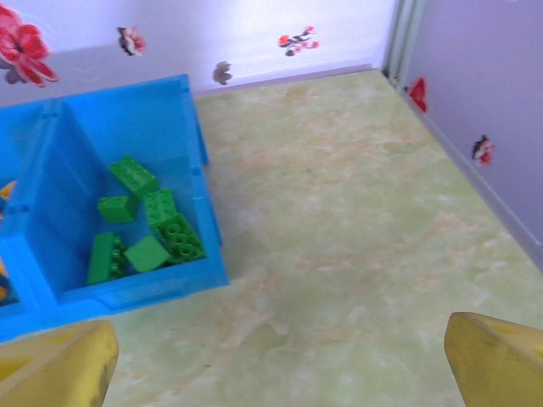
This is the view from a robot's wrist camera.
From this vantage point, how far off is the point at 400,237 in meters? Round it. Reply in plain English.
=> The depth is 0.36 m.
Okay, the point at 363,233 versus the point at 405,56: which one's closer to the camera? Reply in plain English.
=> The point at 363,233 sits closer.
the point at 272,238 further than 0.7 m from cam
Return a boolean.
=> false
Estimate how far from the lens the point at 74,292 is. (Unit: meters) Round it. Reply in plain English.
=> Roughly 0.28 m from the viewpoint.
Give me the range from the camera to the point at 509,120. (Unit: meters) Round it. Reply in plain English.
=> Around 0.41 m.
How far into the scene is the point at 446,177, counting from the camera in meters? Round it. Reply in plain English.
=> 0.41 m or so.
